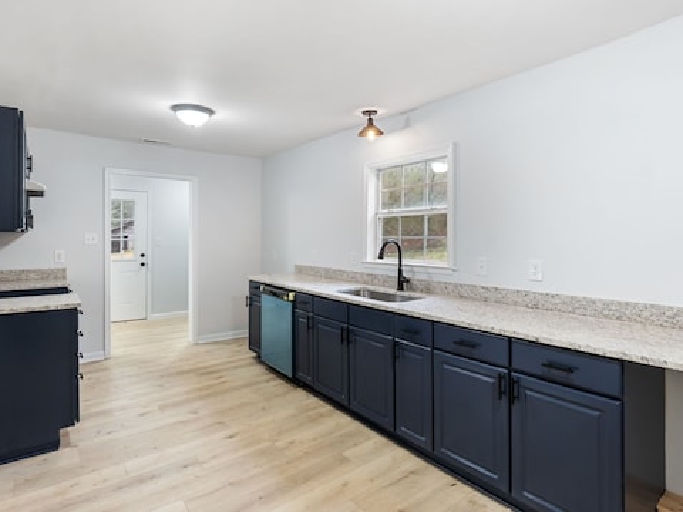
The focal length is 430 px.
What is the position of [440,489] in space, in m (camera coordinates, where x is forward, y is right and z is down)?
(2.25, 0.51, 1.22)

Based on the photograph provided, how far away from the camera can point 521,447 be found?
2.02 meters

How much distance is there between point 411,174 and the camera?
3554 millimetres

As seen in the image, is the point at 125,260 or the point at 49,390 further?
the point at 125,260

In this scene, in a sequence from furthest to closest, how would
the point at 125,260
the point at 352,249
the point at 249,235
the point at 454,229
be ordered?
the point at 125,260
the point at 249,235
the point at 352,249
the point at 454,229

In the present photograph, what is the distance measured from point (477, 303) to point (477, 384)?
715 mm

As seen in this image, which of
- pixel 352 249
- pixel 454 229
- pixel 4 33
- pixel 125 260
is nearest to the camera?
pixel 4 33

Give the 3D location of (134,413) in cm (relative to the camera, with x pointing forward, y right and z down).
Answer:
(306, -152, 115)

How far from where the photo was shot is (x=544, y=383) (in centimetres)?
193

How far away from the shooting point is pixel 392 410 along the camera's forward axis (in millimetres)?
2697

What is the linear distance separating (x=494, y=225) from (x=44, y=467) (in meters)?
3.04

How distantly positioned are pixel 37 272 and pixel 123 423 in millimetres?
2033

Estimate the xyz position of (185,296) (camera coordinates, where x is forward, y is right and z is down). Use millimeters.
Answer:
(6950, -2587, 672)

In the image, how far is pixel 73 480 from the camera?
221 cm

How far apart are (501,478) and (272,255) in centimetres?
373

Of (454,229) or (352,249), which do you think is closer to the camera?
(454,229)

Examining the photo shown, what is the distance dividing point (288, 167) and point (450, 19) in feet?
10.3

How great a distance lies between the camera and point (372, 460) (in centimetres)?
252

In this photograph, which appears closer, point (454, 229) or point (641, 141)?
point (641, 141)

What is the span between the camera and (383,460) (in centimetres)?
253

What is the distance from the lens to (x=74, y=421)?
8.41 ft

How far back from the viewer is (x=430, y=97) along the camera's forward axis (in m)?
3.11

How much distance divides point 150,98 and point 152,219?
3.86 meters
